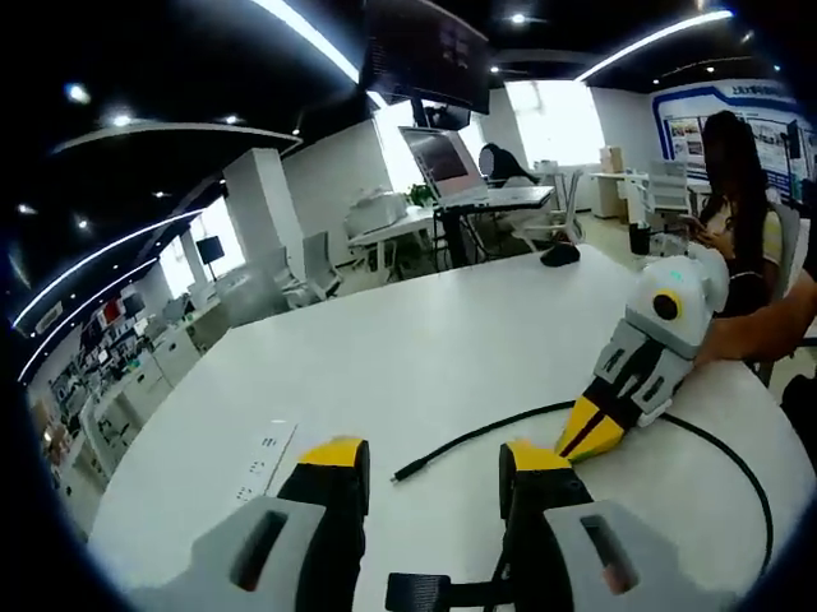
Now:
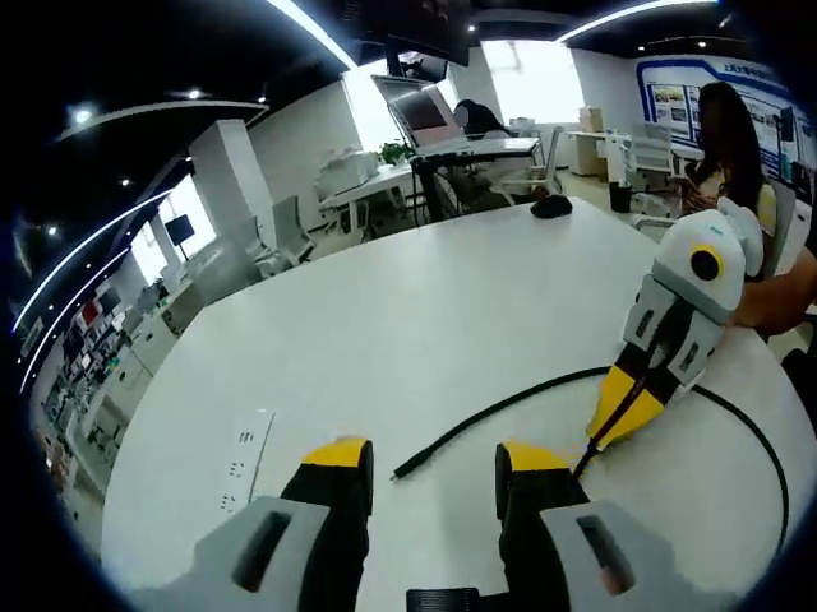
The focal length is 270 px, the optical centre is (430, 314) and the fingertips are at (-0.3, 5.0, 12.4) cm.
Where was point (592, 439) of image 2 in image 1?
[560, 455]
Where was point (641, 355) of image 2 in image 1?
[608, 387]
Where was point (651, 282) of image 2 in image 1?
[624, 324]
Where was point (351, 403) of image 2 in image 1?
[365, 418]
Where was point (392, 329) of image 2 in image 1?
[408, 361]
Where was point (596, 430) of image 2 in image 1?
[562, 444]
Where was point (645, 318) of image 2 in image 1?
[615, 355]
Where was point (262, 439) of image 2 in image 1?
[284, 444]
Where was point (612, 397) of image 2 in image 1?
[577, 422]
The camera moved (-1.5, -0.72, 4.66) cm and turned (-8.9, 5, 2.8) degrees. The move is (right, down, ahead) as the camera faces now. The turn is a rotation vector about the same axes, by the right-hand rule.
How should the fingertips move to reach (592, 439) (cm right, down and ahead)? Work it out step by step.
Same point in image 1: (560, 455)
Lens distortion: too large to triangulate
Estimated depth ≈ 13.3 cm
Right of the camera ≈ 10.1 cm
Down from the camera ≈ 7.8 cm
From the fingertips = (right, down, depth) - fingertips = (10.1, 7.8, 13.3) - (-0.3, 5.0, 12.4) = (10.4, 2.8, 0.9) cm
Would closing now pinch that exact spot? no
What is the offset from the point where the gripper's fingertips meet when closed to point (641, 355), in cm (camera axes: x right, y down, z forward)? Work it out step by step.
Same point in image 1: (608, 387)
Lens distortion: too large to triangulate
Estimated depth ≈ 13.8 cm
Right of the camera ≈ 14.1 cm
Down from the camera ≈ 2.7 cm
From the fingertips = (right, down, depth) - fingertips = (14.1, 2.7, 13.8) - (-0.3, 5.0, 12.4) = (14.4, -2.3, 1.4) cm
Would closing now pinch that exact spot? no
